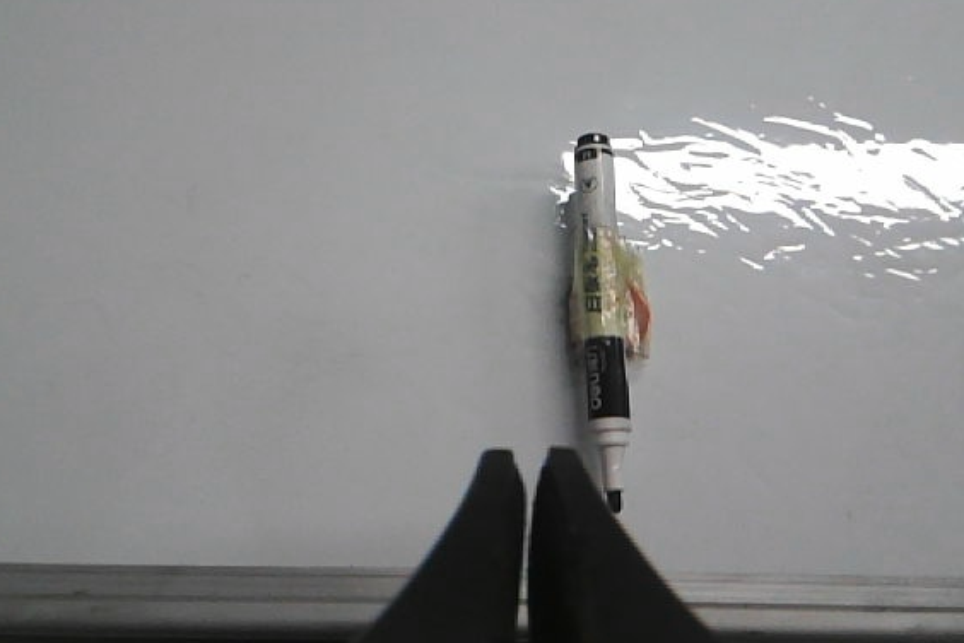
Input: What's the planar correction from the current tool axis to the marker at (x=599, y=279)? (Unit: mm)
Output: You'd move 28mm right and 36mm down.
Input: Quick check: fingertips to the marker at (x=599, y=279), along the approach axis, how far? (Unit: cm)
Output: Close to 18.1cm.
